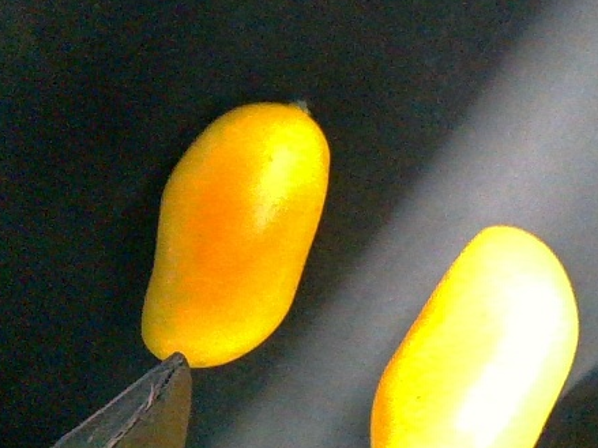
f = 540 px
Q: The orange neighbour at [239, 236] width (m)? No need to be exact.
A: 0.06 meters.
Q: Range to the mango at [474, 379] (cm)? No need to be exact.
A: 19 centimeters.
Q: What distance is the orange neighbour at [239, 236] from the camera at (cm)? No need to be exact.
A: 20 centimeters.
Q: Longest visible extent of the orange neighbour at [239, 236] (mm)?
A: 110 millimeters.
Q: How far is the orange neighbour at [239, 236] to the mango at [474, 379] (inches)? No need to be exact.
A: 4 inches.
